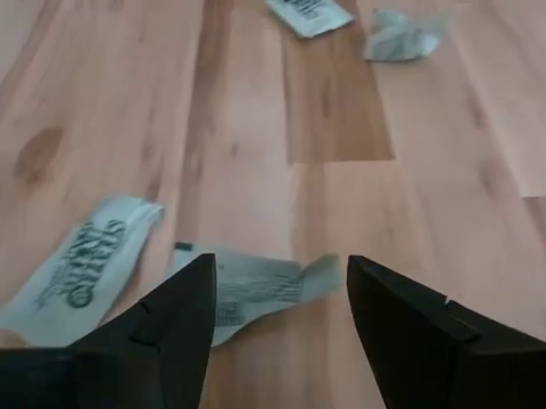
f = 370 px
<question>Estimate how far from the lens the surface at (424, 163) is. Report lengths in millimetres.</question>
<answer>159 millimetres</answer>
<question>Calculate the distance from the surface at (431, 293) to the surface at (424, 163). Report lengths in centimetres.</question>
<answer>9.2 centimetres</answer>
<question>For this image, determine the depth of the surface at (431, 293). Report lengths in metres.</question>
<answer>0.081 metres</answer>
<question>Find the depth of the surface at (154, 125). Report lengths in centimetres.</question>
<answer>17.3 centimetres</answer>
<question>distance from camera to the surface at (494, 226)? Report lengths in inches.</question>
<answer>5.6 inches</answer>
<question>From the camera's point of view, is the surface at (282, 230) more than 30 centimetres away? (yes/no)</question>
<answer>no</answer>
